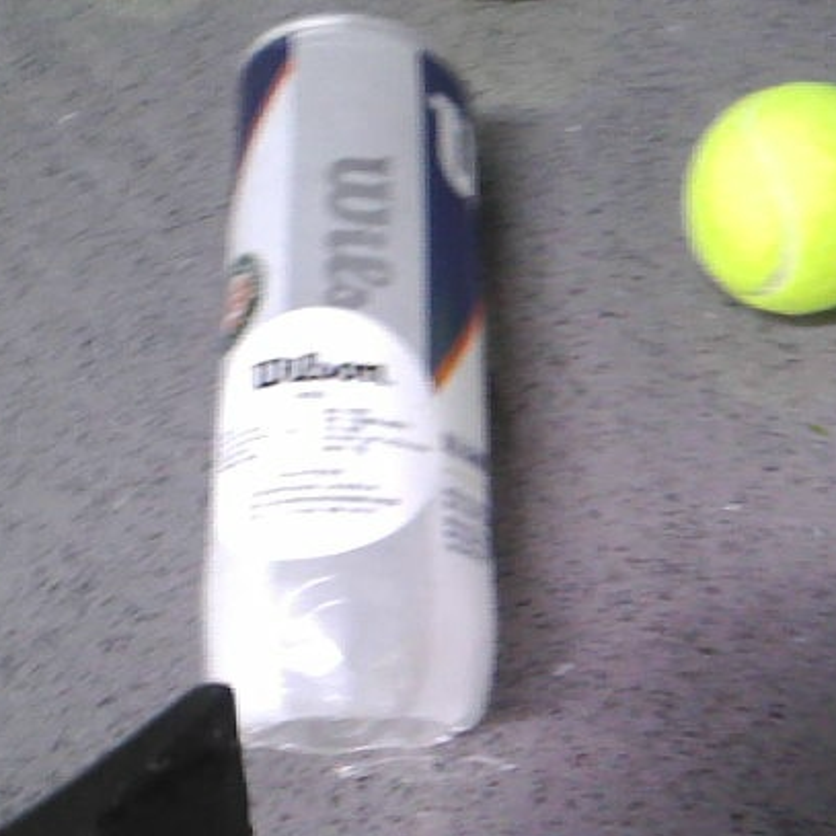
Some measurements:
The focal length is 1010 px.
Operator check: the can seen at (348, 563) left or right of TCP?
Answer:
From what I can see, left.
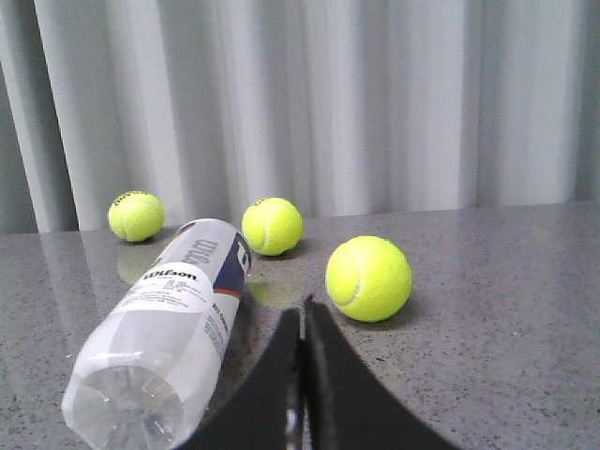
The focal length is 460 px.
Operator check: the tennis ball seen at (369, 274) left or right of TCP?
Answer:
From what I can see, right.
